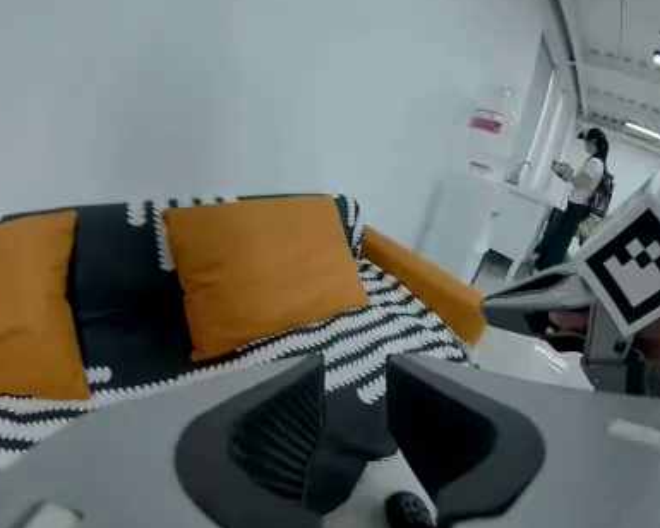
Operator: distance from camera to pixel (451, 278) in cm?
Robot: 78.0
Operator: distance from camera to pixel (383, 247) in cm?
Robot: 95.9
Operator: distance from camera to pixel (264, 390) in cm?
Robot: 8.5
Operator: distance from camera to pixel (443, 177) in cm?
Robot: 137.3
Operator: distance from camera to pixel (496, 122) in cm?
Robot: 101.5
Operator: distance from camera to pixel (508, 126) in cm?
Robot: 101.1
